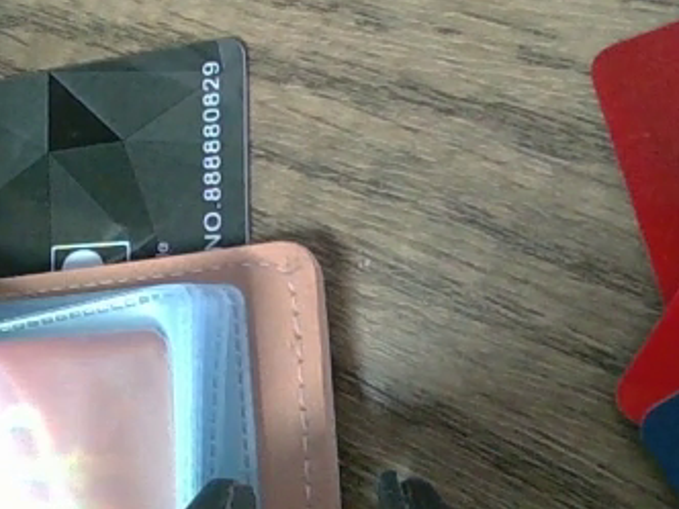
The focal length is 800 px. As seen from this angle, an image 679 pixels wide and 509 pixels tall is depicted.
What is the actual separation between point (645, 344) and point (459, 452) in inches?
0.99

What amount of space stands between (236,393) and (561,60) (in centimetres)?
5.6

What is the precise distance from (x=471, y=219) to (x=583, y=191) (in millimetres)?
13

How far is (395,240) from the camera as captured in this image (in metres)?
0.101

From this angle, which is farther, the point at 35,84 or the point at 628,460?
the point at 35,84

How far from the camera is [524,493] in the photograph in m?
0.094

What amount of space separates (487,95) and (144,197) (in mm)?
51

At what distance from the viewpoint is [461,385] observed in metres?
0.098

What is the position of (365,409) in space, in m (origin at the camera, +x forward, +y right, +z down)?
(0.102, 0.003, 0.020)

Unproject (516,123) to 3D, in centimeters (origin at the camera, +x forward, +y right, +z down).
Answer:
(9.7, 2.1, -1.6)

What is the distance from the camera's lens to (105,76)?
0.392 feet

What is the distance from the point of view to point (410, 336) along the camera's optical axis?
0.100m

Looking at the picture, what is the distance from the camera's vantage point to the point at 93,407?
0.102m

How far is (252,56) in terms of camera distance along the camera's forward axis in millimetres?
111

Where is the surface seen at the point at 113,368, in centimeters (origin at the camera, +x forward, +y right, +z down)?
(10.1, -2.9, 1.5)

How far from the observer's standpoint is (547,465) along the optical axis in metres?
0.093

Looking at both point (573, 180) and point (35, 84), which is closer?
point (573, 180)

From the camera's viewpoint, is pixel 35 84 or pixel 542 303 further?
pixel 35 84

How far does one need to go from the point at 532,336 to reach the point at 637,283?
0.013 m

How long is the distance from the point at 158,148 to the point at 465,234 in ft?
0.153

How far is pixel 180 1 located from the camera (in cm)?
11.6
